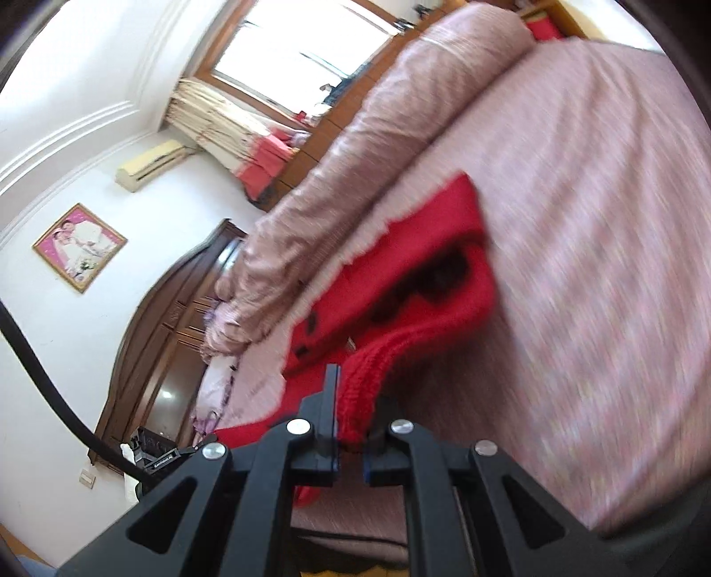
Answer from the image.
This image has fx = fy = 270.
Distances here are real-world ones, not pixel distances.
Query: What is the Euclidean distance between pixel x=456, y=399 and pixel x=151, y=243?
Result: The distance of pixel x=456, y=399 from pixel x=151, y=243 is about 2.201 m.
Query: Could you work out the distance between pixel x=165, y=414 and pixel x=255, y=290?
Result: The straight-line distance between pixel x=165, y=414 and pixel x=255, y=290 is 0.958 m.
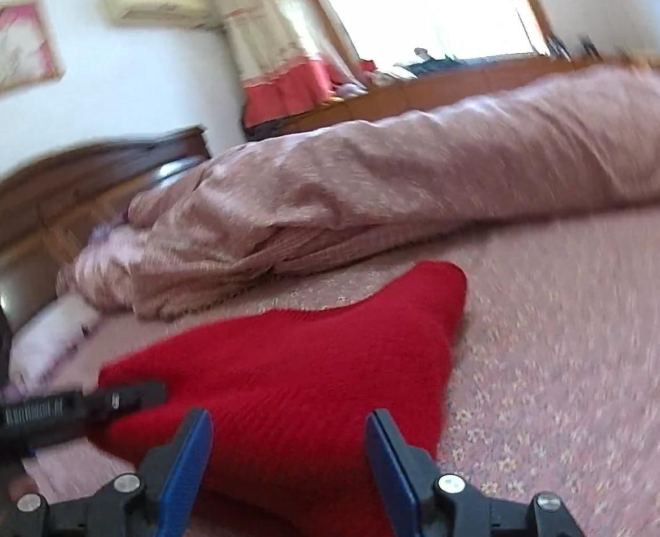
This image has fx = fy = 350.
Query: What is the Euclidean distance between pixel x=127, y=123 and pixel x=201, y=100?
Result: The distance of pixel x=127, y=123 from pixel x=201, y=100 is about 0.689 m.
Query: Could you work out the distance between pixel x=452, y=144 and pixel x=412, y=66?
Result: The straight-line distance between pixel x=452, y=144 and pixel x=412, y=66 is 2.061 m.
